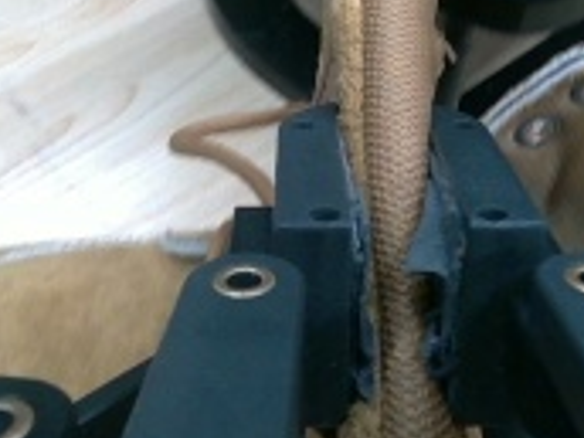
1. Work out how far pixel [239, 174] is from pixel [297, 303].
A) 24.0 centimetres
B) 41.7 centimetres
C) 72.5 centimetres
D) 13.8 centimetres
A
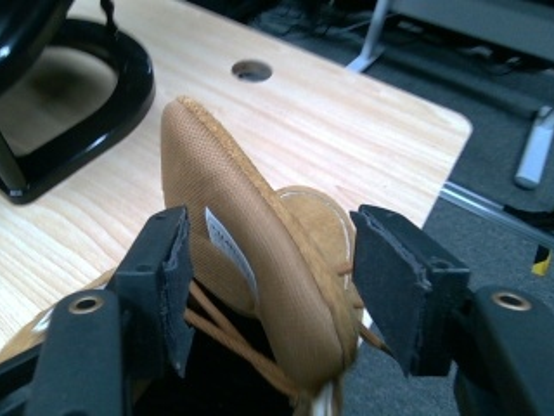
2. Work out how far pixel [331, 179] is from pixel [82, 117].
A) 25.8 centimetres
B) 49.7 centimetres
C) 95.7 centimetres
A
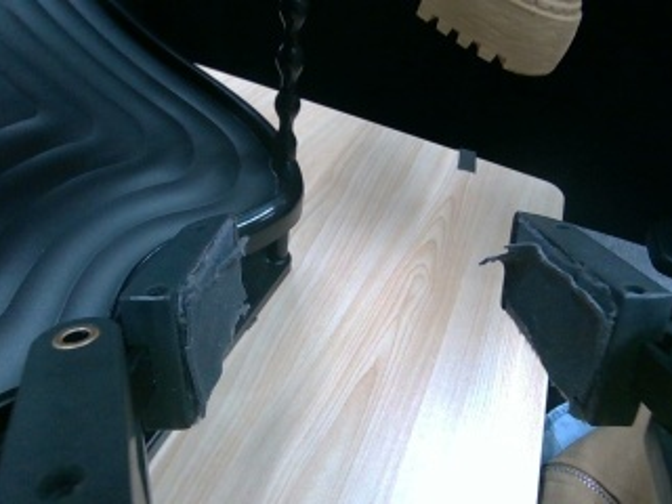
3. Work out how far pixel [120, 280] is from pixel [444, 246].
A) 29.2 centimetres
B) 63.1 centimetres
A
